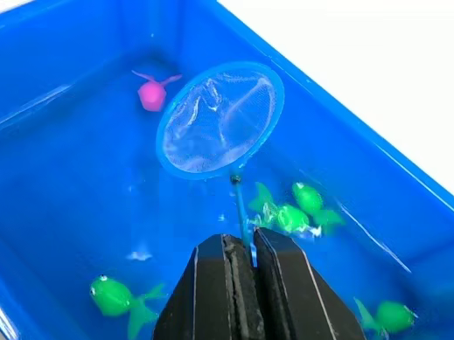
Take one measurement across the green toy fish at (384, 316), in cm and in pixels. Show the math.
True size ≈ 2.1 cm
Edges: (383, 337), (386, 300)
Size in the image = √((386 - 383)² + (337 - 300)²) = 37 px
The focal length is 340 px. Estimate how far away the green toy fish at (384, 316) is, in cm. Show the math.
Depth = focal length × true size / size in the image = 340 × 2.1 / 37 = 19.3 cm
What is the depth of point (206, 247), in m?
0.081
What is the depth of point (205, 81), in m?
0.182
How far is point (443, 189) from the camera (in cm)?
17.3
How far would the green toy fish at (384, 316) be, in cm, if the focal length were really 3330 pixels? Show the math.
Depth = focal length × true size / size in the image = 3330 × 2.1 / 37 = 189.0 cm
